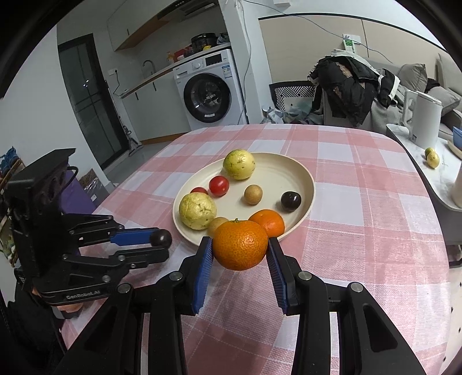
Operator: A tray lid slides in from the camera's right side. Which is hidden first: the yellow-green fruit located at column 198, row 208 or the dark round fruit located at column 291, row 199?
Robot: the dark round fruit
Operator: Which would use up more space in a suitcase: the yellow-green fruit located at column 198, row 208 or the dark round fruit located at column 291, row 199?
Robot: the yellow-green fruit
